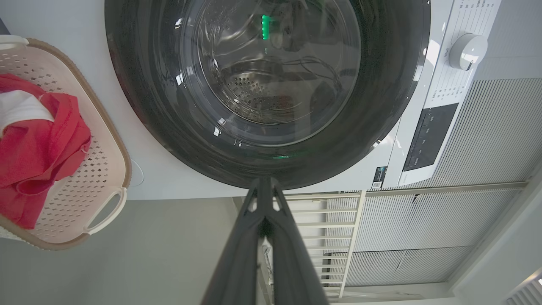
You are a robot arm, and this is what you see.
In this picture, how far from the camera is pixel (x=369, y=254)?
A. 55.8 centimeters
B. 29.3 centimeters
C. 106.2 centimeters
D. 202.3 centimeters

D

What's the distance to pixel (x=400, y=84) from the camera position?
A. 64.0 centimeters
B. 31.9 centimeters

B

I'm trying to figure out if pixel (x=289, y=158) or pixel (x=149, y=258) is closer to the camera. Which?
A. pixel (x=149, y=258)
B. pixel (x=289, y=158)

B

